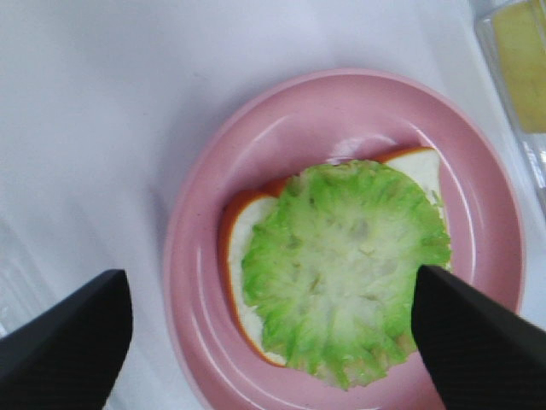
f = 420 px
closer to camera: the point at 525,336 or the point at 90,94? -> When the point at 525,336 and the point at 90,94 are compared by distance to the camera, the closer is the point at 525,336.
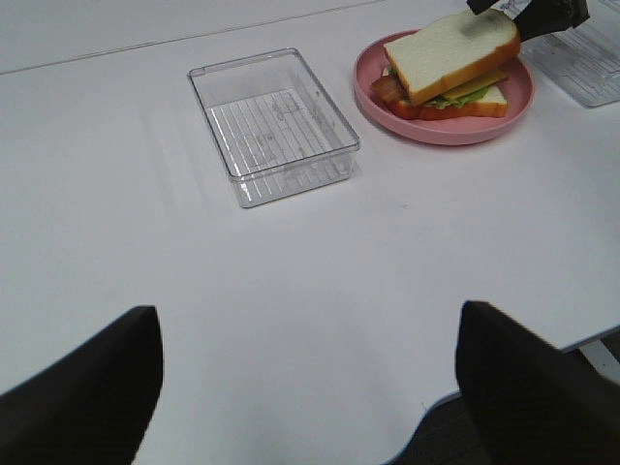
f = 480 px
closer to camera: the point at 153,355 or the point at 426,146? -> When the point at 153,355 and the point at 426,146 are compared by distance to the camera, the closer is the point at 153,355.
